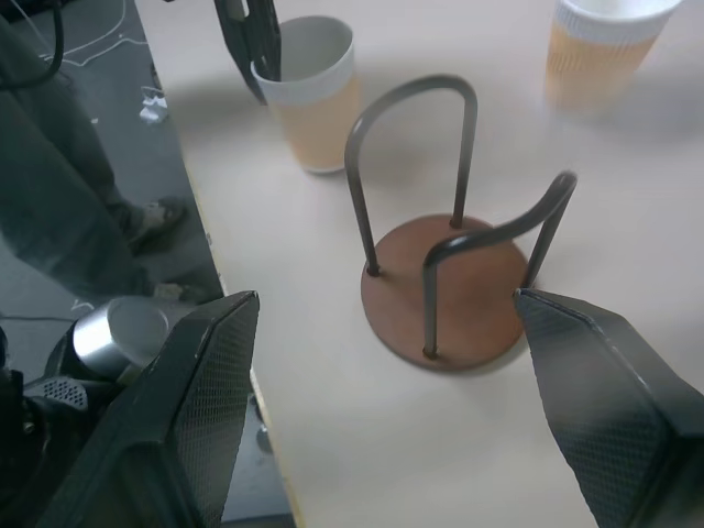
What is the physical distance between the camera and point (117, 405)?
0.06m

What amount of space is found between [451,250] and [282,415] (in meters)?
0.16

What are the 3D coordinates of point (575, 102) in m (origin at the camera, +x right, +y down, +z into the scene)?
(0.166, -0.116, 0.311)

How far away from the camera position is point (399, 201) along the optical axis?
0.31 m

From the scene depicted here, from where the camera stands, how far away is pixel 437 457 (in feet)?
0.75

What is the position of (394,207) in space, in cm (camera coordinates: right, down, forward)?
(3.4, -4.0, 30.7)

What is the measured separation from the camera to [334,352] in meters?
0.27

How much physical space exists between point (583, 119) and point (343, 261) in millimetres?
209

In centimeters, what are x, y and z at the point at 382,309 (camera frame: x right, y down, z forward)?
(2.2, 2.8, 26.8)

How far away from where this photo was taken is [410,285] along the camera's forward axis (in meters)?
0.27

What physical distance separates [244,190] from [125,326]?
7.65 inches

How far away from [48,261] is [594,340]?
3.200ft

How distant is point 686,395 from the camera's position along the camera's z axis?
6.2 cm

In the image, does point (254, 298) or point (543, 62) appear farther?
point (543, 62)

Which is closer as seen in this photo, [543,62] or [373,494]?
[373,494]

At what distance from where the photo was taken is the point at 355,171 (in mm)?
215

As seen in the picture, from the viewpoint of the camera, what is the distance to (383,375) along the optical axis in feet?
0.84

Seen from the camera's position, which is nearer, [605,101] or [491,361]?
[491,361]

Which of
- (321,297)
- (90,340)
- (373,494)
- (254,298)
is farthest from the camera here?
(90,340)

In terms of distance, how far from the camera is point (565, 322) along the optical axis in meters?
0.08

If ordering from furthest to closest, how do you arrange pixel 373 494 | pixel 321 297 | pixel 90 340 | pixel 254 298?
pixel 90 340, pixel 321 297, pixel 373 494, pixel 254 298

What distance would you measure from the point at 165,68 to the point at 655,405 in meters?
0.48

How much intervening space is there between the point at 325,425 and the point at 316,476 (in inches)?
1.08
